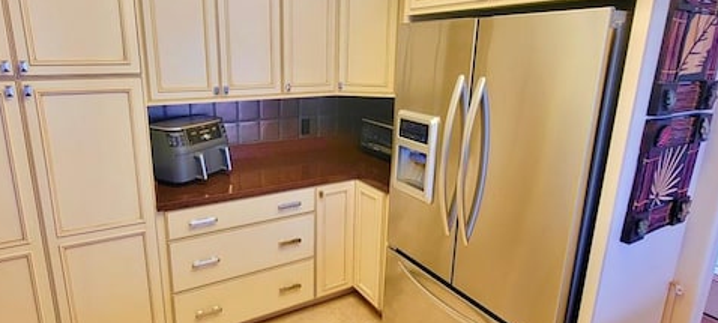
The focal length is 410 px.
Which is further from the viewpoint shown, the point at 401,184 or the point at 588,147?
the point at 401,184

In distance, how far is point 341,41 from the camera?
7.20 feet

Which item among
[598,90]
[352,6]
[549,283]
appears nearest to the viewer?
[598,90]

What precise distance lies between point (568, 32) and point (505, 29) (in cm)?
19

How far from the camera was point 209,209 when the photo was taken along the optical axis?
186cm

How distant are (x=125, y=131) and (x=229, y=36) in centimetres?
67

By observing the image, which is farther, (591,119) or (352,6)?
(352,6)

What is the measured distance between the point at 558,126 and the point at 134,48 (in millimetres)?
1491

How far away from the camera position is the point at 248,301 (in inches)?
83.6

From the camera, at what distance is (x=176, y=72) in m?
1.82

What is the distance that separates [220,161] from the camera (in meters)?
2.09

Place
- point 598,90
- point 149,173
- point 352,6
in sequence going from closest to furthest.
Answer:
point 598,90 → point 149,173 → point 352,6

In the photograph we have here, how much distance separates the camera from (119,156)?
1578 mm

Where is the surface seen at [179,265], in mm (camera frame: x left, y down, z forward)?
(828, 474, 1863)

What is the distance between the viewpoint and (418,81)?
165cm

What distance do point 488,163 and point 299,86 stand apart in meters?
1.14

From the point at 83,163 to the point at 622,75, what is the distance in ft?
5.98

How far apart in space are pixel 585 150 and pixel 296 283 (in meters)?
1.58

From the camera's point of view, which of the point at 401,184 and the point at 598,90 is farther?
the point at 401,184

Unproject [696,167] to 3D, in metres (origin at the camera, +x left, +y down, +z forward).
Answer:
(-1.14, 0.02, 1.50)

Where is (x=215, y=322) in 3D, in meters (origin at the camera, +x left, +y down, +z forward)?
(0.72, 0.80, 2.06)

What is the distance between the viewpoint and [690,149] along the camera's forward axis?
4.64 feet

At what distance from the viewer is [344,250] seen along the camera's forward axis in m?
2.34
